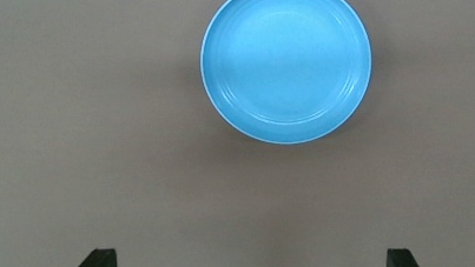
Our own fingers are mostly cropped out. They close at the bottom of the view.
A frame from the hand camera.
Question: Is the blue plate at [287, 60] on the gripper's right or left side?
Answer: Right

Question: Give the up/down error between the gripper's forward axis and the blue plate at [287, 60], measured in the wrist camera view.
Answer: 5.9 cm up

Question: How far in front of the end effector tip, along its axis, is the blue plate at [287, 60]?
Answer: ~38.8 cm

